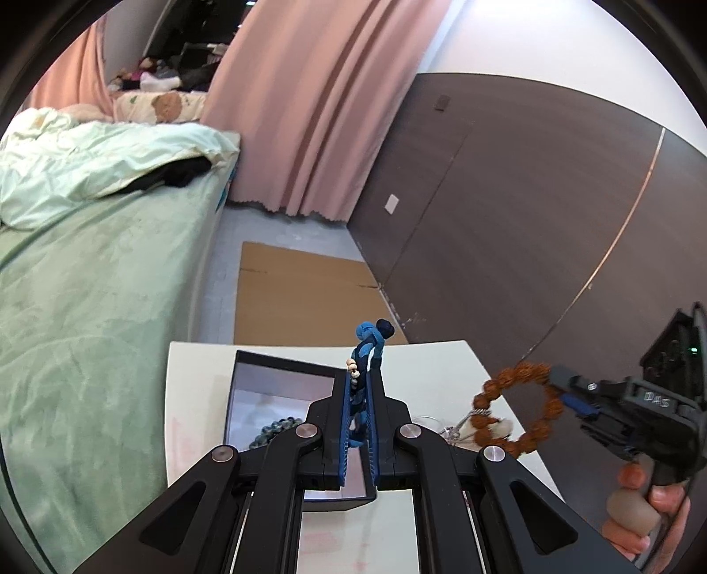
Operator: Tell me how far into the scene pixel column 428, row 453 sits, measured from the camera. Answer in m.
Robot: Pixel column 428, row 453 sits about 0.066 m away.
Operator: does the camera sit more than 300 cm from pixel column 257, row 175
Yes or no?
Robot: no
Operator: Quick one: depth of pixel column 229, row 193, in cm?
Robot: I'd estimate 134.5 cm.
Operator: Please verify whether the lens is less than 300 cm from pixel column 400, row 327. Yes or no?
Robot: yes
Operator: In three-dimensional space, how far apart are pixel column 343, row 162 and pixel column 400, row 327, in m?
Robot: Approximately 0.986 m.
